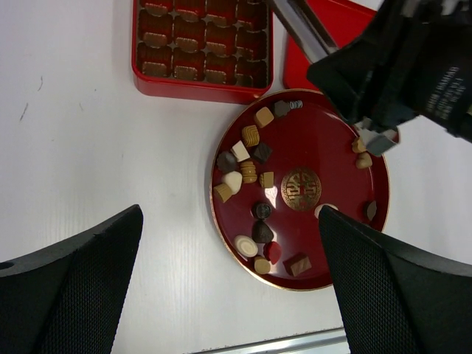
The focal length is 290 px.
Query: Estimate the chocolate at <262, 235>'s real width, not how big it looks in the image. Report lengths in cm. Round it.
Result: It's about 3 cm across.
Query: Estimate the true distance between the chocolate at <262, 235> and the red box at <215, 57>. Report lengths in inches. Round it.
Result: About 10 in apart.
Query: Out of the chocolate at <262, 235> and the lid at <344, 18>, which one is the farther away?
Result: The farther one is the lid.
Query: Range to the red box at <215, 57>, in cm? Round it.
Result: 42 cm from the camera.
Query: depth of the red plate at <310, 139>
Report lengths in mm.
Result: About 466 mm.
